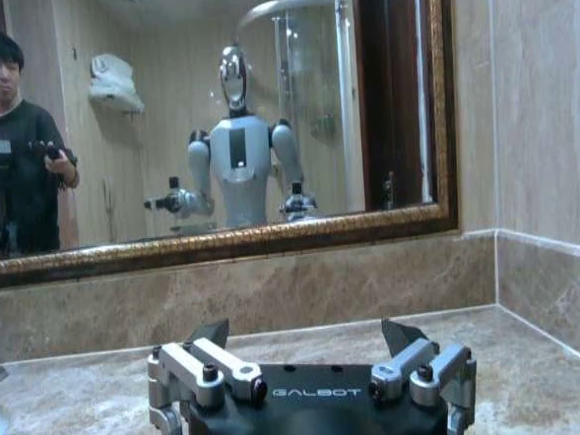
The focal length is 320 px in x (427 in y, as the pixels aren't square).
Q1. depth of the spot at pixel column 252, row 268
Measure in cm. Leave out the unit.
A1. 69.2

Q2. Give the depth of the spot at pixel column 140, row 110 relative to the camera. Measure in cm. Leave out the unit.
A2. 259.0

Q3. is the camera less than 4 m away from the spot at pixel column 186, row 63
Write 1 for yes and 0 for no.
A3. 1

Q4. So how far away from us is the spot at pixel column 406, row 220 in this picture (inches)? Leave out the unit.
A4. 26.1

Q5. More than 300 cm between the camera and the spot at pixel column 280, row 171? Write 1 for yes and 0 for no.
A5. 0

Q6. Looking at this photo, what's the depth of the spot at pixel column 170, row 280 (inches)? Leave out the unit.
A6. 27.5

